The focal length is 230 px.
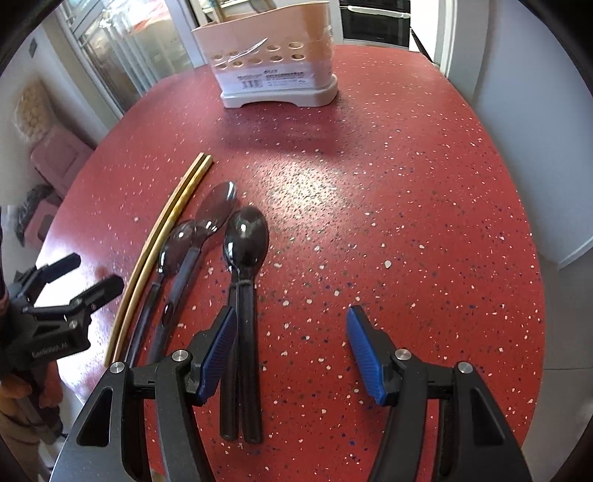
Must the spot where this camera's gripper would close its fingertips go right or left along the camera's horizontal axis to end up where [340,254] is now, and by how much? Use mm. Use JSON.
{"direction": "right", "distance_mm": 32}

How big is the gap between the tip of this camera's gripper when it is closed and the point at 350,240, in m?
0.063

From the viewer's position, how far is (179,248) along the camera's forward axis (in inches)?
6.49

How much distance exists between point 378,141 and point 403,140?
2.7cm

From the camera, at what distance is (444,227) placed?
142 mm

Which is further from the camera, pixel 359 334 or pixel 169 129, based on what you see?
pixel 169 129

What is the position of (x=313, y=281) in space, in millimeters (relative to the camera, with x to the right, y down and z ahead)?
(14, 18, 143)

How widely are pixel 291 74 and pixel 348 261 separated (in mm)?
209

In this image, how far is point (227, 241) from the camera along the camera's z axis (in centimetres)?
15.6

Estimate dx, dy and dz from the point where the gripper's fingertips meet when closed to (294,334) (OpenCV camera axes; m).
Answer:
(0.001, 0.012, 0.002)

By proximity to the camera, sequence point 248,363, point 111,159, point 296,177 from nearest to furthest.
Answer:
point 248,363
point 296,177
point 111,159

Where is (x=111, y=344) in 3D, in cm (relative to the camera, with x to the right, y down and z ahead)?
(-15.5, 7.8, 14.0)

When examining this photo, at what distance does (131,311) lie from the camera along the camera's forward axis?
15.3 centimetres

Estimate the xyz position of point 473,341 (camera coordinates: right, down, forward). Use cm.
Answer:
(12.0, 5.8, 10.5)

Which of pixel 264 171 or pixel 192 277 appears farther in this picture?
pixel 264 171

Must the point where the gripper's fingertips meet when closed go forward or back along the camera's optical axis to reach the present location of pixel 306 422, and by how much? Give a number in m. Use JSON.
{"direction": "back", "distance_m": 0.022}

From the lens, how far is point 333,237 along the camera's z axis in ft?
0.504

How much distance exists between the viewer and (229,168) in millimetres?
201

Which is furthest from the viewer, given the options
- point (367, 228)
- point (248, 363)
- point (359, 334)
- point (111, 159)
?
point (111, 159)

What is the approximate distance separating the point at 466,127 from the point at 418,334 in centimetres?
25.3

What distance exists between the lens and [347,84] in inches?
9.68

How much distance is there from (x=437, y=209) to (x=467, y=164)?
0.268 ft

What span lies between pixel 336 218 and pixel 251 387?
0.410ft

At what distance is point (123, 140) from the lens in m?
0.311

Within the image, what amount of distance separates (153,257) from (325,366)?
157mm

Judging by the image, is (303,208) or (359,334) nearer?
(359,334)

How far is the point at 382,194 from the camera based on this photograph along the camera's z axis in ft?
0.529
